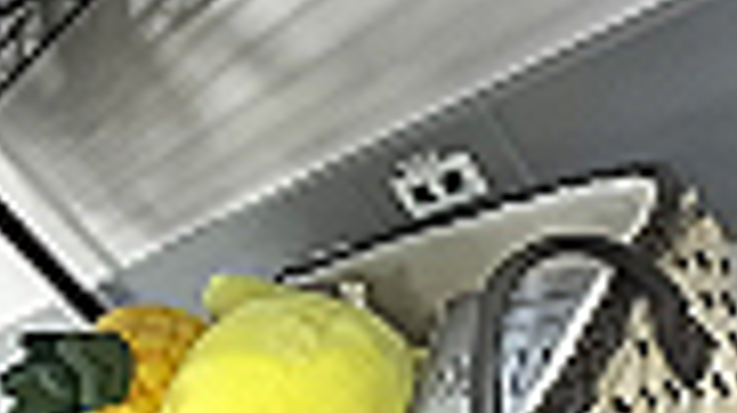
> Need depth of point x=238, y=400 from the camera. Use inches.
roughly 15.6 inches
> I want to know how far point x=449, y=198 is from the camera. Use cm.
roughly 49.6 centimeters
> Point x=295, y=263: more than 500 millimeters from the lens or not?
yes
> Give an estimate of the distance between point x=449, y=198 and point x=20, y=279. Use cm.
roughly 67.1 centimeters
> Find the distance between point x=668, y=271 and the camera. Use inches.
roughly 11.6 inches
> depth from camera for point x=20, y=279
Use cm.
roughly 93.8 centimeters
